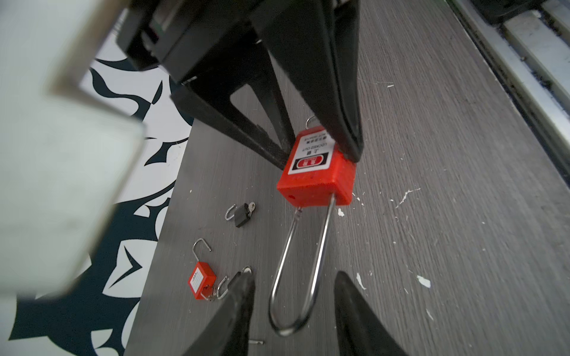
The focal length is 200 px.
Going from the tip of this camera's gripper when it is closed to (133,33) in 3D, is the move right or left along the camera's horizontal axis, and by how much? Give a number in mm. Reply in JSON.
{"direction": "left", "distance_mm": 63}

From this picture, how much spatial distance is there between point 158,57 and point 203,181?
0.466 meters

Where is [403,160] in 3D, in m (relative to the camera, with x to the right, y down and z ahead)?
(0.135, -0.011, 0.242)

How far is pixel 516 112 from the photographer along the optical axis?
0.196 metres

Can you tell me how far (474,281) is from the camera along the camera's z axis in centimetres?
17.0

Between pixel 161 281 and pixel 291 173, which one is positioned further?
pixel 161 281

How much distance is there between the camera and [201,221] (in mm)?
447

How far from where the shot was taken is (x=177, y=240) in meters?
0.476

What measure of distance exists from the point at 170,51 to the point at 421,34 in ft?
1.153

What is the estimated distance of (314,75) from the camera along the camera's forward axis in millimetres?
71

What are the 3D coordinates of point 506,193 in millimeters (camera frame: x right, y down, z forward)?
(192, 20, 179)

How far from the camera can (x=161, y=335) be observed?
0.381 m

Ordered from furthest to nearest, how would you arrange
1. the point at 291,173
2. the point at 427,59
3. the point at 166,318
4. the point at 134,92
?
the point at 134,92
the point at 166,318
the point at 427,59
the point at 291,173

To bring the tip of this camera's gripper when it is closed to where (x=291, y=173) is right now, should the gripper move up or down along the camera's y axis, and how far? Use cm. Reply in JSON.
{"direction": "up", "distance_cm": 4.9}

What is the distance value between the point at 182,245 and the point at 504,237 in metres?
0.528

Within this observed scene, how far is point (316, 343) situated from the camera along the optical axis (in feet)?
0.725

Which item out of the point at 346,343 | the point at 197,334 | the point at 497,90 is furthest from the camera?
the point at 197,334

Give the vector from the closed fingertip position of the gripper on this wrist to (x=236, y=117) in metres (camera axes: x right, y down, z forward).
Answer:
(-0.028, -0.076, 0.008)

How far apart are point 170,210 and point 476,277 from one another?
2.072 feet

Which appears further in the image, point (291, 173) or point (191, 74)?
point (291, 173)

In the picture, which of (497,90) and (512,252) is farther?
(497,90)

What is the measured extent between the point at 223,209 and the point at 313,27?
401mm

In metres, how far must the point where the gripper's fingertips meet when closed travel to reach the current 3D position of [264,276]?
0.226

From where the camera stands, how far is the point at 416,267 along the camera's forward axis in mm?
196

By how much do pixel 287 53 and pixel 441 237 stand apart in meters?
0.218

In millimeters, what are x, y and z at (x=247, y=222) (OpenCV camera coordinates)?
(-81, 89, 358)

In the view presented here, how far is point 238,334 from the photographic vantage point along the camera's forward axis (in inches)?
2.83
